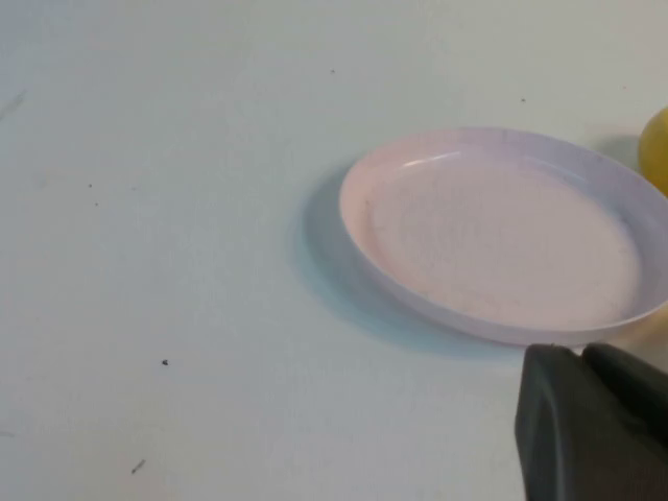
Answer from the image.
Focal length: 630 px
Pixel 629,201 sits 376 millimetres from the camera.
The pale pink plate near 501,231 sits 361 millimetres from the camera.
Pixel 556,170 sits 406 millimetres from the camera.
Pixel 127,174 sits 390 millimetres from the camera.
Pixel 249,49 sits 552 millimetres from the camera.
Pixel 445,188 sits 390 millimetres from the camera.
